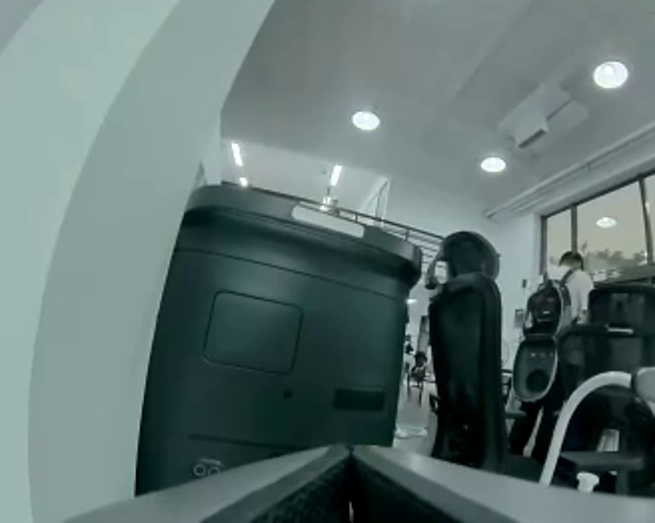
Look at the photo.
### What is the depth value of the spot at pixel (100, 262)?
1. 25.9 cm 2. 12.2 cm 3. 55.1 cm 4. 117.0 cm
1

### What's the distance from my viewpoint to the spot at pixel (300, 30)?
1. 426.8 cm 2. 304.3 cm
1

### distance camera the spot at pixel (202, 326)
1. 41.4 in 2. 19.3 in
2

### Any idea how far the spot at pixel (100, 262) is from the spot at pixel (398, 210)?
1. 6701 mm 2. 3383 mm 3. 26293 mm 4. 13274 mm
1

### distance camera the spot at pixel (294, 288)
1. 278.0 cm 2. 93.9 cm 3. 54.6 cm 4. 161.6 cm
3

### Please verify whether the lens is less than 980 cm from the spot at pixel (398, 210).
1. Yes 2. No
1

